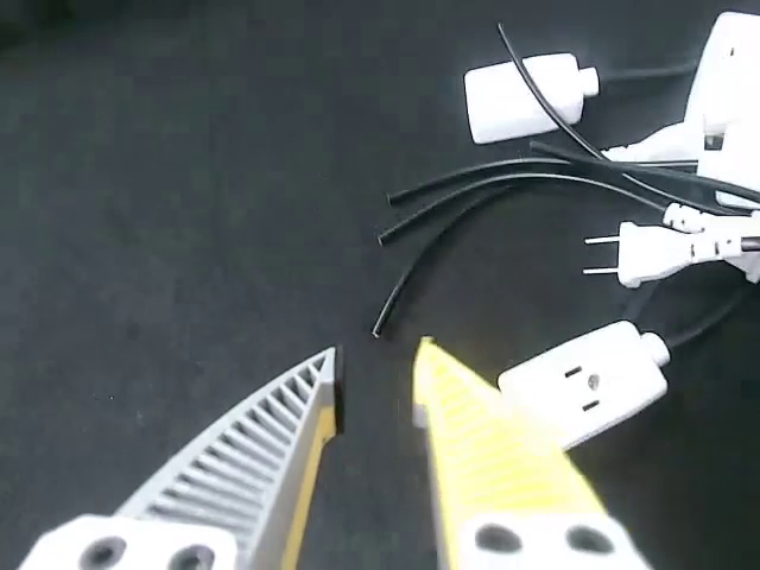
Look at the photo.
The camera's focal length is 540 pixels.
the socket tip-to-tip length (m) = 0.046
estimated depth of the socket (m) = 0.173
